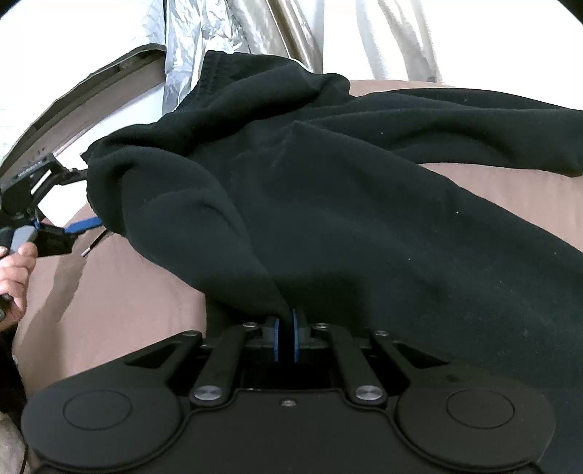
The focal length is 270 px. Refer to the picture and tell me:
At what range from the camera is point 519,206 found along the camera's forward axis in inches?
7.02

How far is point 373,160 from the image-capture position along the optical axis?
0.214 meters

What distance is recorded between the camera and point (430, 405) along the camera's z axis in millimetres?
50

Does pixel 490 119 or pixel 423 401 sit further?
pixel 490 119

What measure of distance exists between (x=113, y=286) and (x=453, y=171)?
1.364ft

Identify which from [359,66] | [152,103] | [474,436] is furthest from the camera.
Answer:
[152,103]

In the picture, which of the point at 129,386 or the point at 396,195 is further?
the point at 396,195

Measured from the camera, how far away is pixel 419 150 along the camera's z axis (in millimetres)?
254

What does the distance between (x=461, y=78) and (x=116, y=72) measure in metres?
1.076

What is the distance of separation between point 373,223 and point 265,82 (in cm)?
30.1

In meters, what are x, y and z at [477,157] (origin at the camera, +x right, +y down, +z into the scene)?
(0.202, -0.107, 0.229)

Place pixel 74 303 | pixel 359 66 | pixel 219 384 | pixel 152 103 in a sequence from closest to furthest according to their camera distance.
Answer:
pixel 219 384, pixel 74 303, pixel 359 66, pixel 152 103

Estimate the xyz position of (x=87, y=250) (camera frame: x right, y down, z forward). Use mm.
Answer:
(-351, -13, 384)

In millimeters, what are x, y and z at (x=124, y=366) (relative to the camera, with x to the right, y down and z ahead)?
(-46, 31, 63)

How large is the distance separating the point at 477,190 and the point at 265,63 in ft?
1.341

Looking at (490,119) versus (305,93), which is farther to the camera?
(305,93)

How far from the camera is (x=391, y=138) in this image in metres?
0.264

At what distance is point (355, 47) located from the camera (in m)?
0.589

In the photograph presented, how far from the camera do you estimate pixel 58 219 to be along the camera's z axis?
55.0 cm

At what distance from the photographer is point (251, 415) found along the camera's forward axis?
0.052 meters

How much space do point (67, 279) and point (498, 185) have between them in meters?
0.604

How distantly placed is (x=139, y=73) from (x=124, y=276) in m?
0.906

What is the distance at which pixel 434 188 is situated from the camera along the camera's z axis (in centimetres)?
19.7
